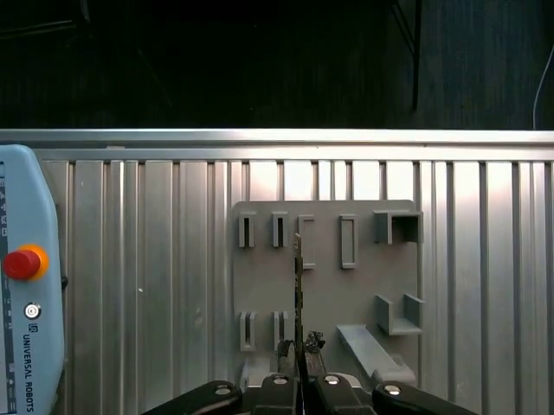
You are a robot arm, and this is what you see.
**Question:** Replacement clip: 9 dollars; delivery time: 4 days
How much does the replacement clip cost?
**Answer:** 9 dollars

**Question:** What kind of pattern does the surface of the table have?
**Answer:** It has parallel straight grooves running along the metal.

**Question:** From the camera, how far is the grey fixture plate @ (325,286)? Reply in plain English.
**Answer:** Roughly 0.38 m.

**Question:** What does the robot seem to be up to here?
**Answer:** Handling parts at a fixture plate

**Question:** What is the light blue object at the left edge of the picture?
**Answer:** It looks like a robot control pendant from Universal Robots.

